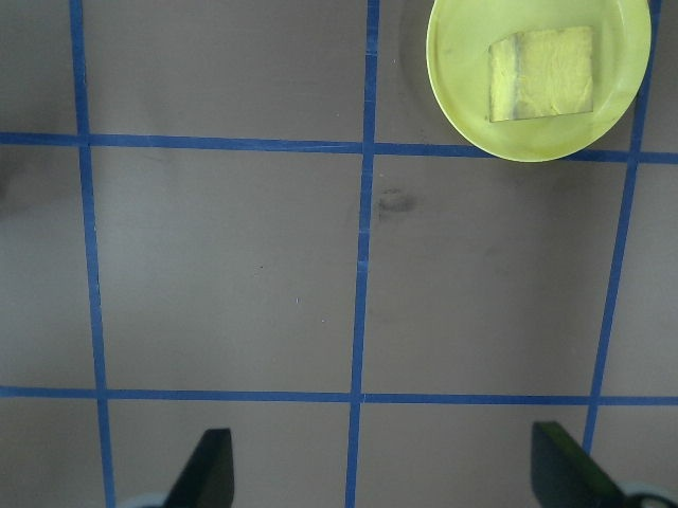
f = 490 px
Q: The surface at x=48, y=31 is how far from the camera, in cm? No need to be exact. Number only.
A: 40
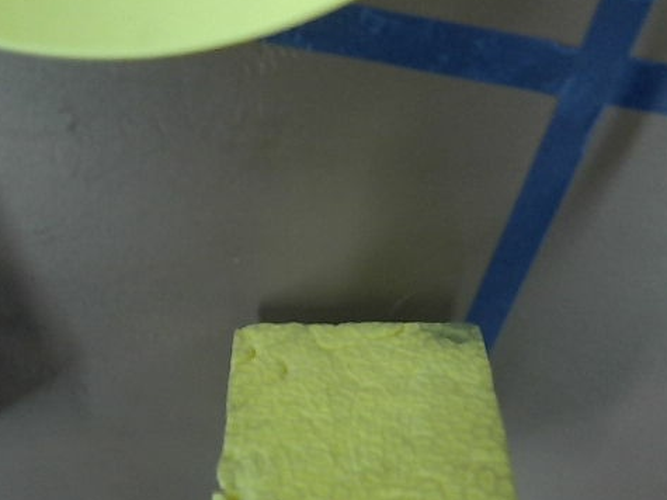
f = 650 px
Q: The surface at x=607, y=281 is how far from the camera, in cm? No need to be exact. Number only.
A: 16
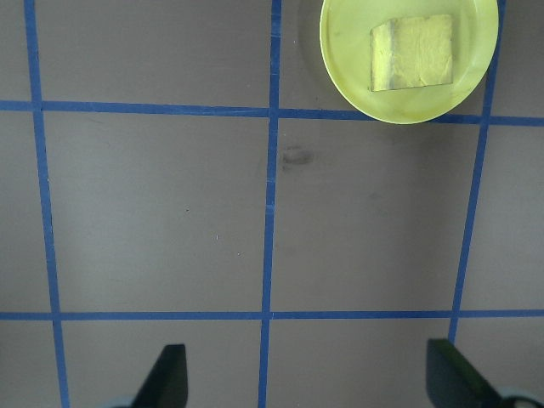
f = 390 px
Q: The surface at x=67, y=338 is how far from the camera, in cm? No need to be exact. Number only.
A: 47
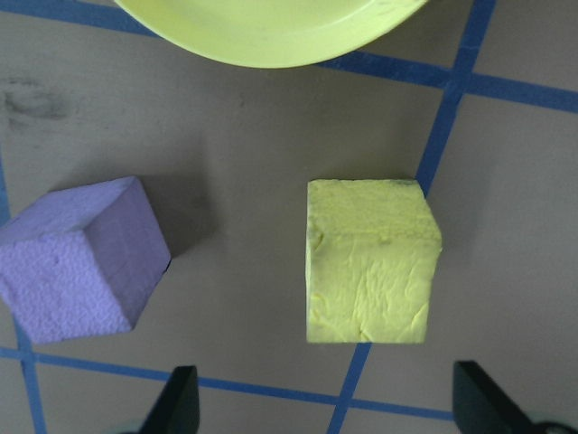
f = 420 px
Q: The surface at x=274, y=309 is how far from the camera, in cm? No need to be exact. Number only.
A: 28
